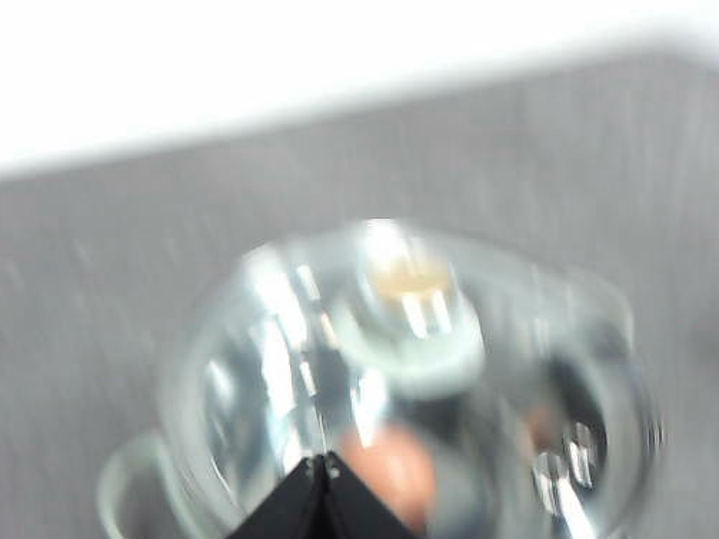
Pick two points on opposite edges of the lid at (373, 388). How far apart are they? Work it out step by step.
Real size ≈ 23.5 cm
Endpoints: (184, 344), (651, 454)
Size in pixels = √((651 - 184)² + (454 - 344)²) = 480 px
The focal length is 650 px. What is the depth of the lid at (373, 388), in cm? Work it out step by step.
Depth = focal length · real size / size in pixels = 650 · 23.5 / 480 = 31.8 cm
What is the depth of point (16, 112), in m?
0.71
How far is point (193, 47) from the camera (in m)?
0.74
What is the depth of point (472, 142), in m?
0.75
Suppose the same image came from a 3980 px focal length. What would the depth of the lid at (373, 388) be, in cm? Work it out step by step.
Depth = focal length · real size / size in pixels = 3980 · 23.5 / 480 = 194.9 cm
